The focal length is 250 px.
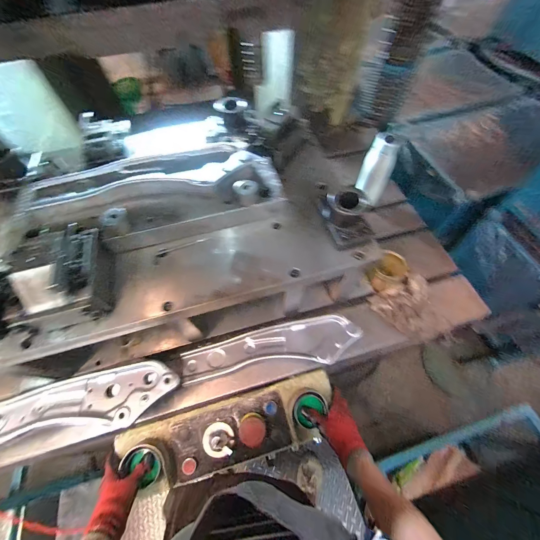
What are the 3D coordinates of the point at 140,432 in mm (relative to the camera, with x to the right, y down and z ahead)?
(-286, 358, 557)

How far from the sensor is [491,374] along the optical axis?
5.049ft

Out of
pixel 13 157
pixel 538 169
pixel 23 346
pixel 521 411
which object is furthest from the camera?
pixel 538 169

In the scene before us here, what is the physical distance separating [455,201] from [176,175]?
193.9 cm

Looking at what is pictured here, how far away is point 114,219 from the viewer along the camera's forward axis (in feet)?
1.501

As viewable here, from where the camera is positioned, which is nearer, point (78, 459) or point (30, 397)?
point (30, 397)

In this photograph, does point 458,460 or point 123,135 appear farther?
point 458,460

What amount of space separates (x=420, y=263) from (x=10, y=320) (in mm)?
927

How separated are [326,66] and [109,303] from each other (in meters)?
0.948

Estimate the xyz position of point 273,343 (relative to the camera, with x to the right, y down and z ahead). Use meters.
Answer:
(0.009, 0.181, 0.621)

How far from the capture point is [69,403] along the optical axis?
20.16 inches

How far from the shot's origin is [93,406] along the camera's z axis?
0.507 m

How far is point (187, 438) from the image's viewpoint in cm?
56.4

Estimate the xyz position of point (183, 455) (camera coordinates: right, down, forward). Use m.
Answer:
(-0.188, 0.404, 0.549)

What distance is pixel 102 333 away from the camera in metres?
0.446

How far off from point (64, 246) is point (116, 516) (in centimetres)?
48.3

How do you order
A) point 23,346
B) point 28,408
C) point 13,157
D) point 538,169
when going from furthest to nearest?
point 538,169
point 13,157
point 28,408
point 23,346

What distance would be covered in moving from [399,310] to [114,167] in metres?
0.741

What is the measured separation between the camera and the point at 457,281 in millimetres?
705

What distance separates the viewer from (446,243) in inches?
74.23

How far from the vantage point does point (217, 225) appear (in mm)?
538

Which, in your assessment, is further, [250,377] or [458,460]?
[458,460]

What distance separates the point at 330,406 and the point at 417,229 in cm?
58.1
